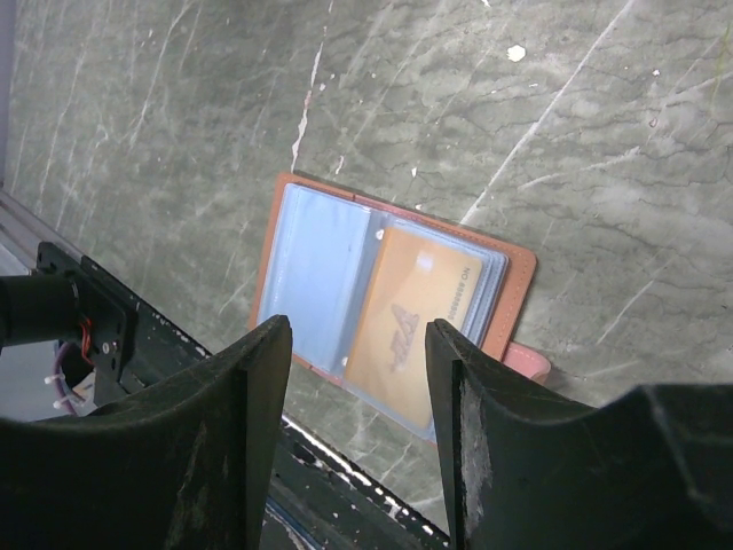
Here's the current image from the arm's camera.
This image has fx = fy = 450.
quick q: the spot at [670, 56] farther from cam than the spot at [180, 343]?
No.
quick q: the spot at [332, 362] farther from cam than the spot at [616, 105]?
Yes.
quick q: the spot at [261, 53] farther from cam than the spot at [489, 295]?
Yes.
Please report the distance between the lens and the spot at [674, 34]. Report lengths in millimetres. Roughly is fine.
161
